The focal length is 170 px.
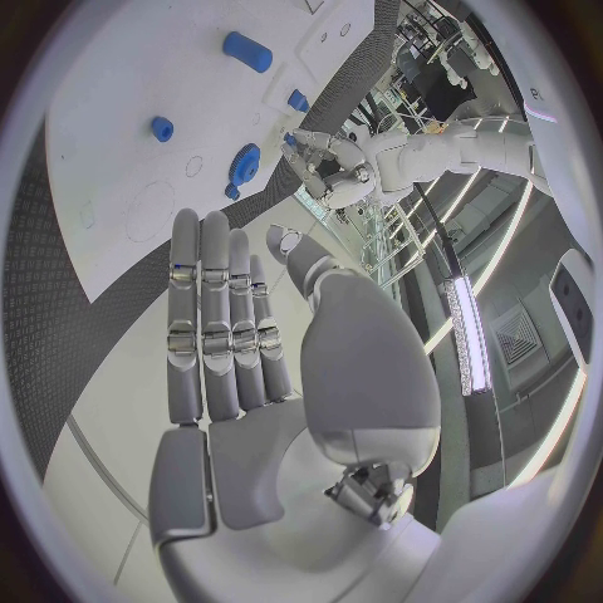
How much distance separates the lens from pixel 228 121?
0.469 ft

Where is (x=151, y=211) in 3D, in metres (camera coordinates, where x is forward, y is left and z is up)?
(0.136, 0.158, 0.078)

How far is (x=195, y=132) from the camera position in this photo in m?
0.119

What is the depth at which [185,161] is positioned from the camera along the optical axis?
0.135 m

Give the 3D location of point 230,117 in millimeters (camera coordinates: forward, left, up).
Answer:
(142, 74, 168)

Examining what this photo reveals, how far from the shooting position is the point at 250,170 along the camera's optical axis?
23.5cm

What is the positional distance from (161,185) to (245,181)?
145mm

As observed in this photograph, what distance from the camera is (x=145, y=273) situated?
0.613 ft

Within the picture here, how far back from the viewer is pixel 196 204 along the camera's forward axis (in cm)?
20.5

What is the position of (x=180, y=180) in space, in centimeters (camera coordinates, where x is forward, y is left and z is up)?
(14.7, 13.1, 10.9)

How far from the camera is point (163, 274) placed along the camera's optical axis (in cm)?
23.8

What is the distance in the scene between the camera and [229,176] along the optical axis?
225 millimetres

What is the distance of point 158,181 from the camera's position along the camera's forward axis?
4.75 inches

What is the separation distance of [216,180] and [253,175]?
0.225 ft

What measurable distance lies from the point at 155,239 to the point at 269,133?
0.218m
